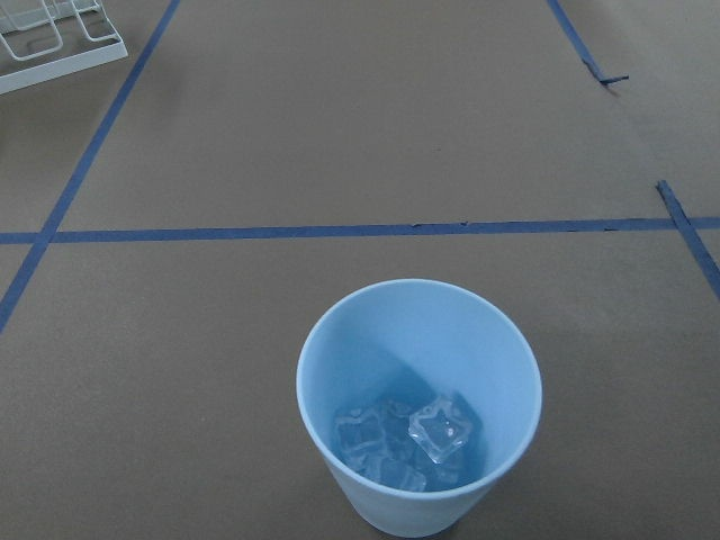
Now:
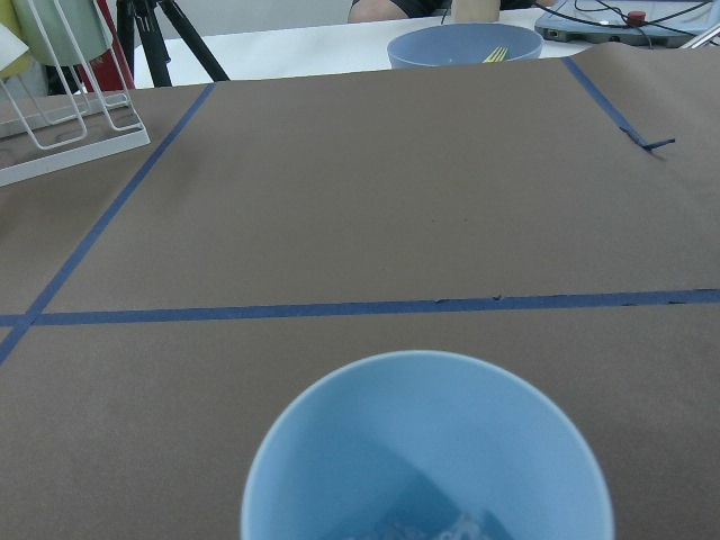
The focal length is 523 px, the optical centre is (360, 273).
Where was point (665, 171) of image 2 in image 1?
[616, 107]
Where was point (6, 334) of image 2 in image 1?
[27, 251]
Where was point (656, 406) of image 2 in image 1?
[584, 314]
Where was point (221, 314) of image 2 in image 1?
[225, 234]
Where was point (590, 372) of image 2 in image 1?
[536, 287]
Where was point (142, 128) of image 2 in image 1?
[119, 40]
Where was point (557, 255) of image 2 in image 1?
[517, 186]
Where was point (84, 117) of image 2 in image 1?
[56, 23]
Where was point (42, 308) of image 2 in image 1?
[56, 227]
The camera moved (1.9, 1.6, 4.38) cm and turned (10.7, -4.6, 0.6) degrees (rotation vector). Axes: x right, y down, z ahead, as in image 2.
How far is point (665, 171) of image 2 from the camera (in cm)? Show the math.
Same point in image 1: (616, 107)
Lens distortion: small
With the camera's turn undone = (616, 107) rotated by (-10.7, 4.6, -0.6) degrees = (657, 202)
Disparity in y = 202 − 171 = 31 px
Pixels from centre = 202 − 273 = -71 px
Depth = (focal length × move down − pixels from centre × move ahead) / disparity = (523 × 1.6 − (-71) × 4.38) / 31 = (836.8 − (-310.98)) / 31 = 1147.78 / 31 = 37.0 cm
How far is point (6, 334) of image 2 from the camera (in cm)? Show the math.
Same point in image 1: (27, 251)
Lens distortion: small
With the camera's turn undone = (27, 251) rotated by (-10.7, 4.6, -0.6) degrees = (81, 351)
Disparity in x = 81 − 6 = 75 px
Pixels from centre = 81 − 360 = -279 px
Depth = (focal length × move right − pixels from centre × move ahead) / disparity = (523 × 1.9 − (-279) × 4.38) / 75 = (993.7 − (-1222.02)) / 75 = 2215.72 / 75 = 29.5 cm
